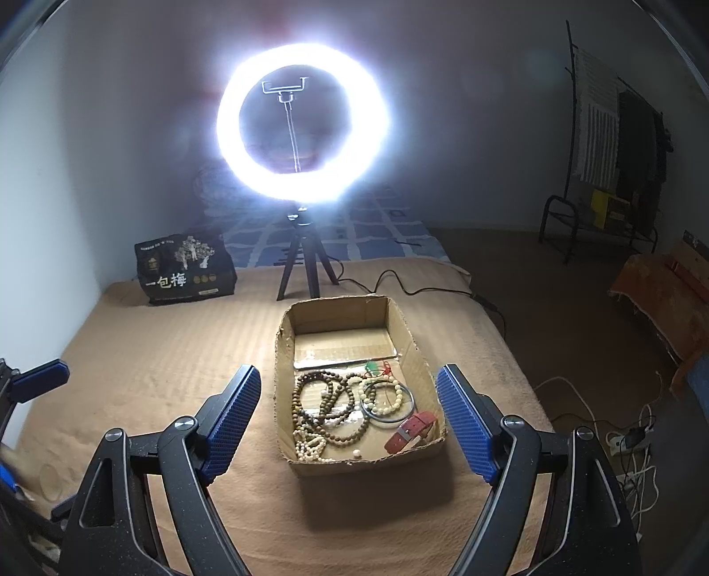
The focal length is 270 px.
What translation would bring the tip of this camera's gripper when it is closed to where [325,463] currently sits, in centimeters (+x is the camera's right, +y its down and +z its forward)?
(-2.2, 11.7, 8.3)

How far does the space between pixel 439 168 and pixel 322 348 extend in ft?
5.085

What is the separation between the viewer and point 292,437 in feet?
0.907

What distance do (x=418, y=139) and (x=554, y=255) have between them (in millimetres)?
1166

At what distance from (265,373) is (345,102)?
417 millimetres

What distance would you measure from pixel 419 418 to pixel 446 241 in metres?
1.504

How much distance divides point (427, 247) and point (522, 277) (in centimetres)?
81.9

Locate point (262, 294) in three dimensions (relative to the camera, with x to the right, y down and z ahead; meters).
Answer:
(-0.185, 0.002, 0.567)

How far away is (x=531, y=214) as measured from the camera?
1616 mm

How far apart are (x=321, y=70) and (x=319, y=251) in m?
0.328

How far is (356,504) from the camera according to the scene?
0.740 feet

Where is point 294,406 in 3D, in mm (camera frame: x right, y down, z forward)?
(-68, 139, 313)

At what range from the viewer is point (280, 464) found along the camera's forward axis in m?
0.267

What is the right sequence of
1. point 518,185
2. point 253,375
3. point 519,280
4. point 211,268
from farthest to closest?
1. point 518,185
2. point 519,280
3. point 211,268
4. point 253,375

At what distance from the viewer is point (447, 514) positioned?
0.203m

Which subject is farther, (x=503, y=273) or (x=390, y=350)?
(x=503, y=273)

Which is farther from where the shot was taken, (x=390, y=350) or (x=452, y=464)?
(x=390, y=350)

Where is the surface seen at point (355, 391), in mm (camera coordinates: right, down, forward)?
(9, 131, 353)

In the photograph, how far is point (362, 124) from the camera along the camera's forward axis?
0.338m

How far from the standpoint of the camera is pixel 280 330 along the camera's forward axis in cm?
37.5

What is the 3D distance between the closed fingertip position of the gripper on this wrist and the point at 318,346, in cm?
30.2

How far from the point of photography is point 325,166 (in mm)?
386

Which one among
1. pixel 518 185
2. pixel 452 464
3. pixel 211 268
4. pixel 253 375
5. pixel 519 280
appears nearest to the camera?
pixel 253 375

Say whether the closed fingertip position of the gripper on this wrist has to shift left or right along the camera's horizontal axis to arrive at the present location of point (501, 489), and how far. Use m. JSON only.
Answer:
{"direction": "right", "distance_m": 0.038}

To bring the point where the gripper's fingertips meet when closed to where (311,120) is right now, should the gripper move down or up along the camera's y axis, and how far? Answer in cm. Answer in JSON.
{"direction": "up", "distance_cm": 29.5}

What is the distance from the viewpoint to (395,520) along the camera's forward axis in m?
0.206
